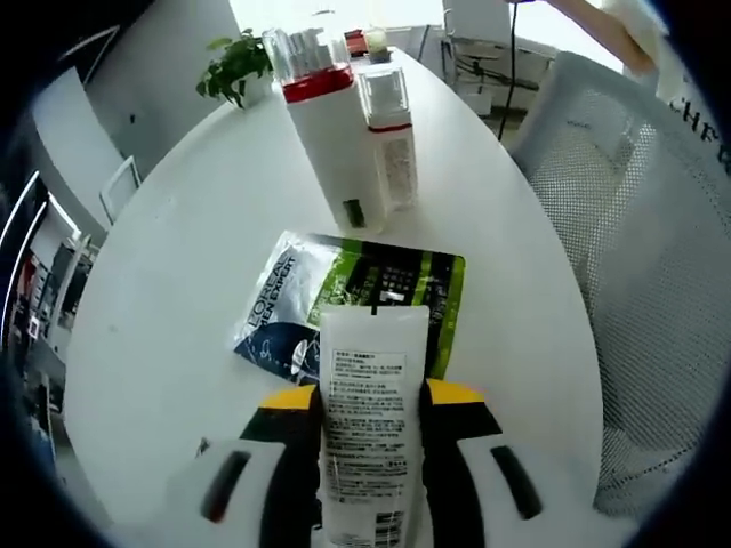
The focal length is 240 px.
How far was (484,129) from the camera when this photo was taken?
0.880 feet

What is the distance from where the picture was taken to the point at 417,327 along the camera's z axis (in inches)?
4.57

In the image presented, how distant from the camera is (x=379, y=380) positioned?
10.4 centimetres

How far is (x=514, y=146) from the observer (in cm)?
22.6

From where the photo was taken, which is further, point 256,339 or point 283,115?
point 283,115

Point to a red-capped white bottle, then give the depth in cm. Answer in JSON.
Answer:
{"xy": [331, 148], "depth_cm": 12.7}

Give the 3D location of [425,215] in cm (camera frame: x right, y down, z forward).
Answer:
(4.7, -5.0, 19.9)

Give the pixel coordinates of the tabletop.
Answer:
(149, 343)

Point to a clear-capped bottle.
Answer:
[388, 143]

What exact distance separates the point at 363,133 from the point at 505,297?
14.2cm

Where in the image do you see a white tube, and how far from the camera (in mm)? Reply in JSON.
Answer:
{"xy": [368, 427], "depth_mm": 94}

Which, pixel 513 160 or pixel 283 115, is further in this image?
pixel 283 115

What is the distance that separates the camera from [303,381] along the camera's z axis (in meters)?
0.142

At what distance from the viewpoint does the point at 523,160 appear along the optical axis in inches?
8.63

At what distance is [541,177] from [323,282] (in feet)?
0.820

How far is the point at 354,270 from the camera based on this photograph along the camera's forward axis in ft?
0.578

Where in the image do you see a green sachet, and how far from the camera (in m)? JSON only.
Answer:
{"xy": [366, 299], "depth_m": 0.163}

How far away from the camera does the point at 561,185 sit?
0.175m

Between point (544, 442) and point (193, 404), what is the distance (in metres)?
0.265

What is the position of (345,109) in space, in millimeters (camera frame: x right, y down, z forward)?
(-14, -88, 107)

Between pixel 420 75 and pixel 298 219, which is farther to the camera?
pixel 420 75

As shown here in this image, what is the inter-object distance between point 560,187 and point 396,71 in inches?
7.60
